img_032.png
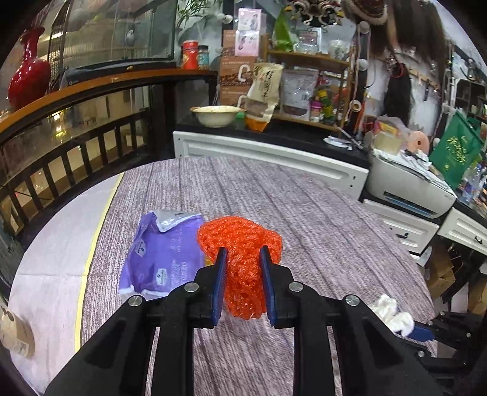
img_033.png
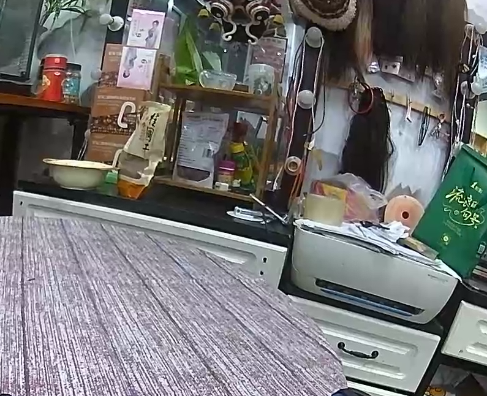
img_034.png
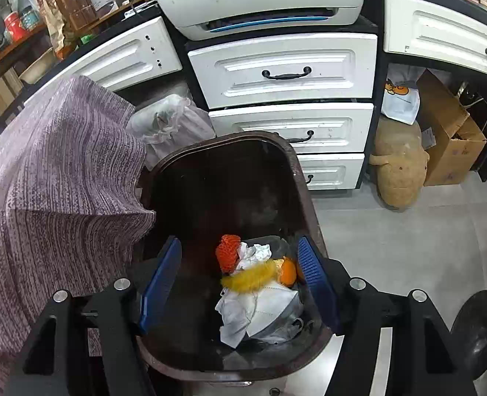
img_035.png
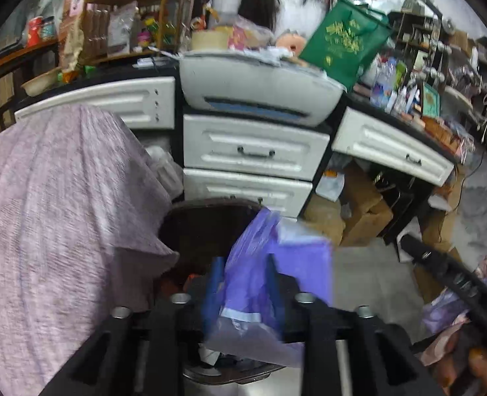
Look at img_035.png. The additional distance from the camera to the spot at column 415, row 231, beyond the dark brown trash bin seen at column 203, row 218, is 27.1 in.
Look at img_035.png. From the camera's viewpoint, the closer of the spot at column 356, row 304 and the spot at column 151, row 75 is the spot at column 151, row 75.
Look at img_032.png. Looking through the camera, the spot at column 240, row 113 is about 28.7 in away.
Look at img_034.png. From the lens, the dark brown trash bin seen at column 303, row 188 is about 9.3 in away.
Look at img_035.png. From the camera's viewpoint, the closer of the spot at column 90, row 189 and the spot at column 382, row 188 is the spot at column 90, row 189.
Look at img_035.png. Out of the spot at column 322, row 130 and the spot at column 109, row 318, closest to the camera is the spot at column 109, row 318.
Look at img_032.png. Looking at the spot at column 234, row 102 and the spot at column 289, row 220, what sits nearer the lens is the spot at column 289, row 220.
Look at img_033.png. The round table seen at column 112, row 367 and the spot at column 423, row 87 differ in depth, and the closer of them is the round table seen at column 112, row 367.
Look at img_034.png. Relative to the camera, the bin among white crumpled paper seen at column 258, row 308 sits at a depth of 13.7 in.
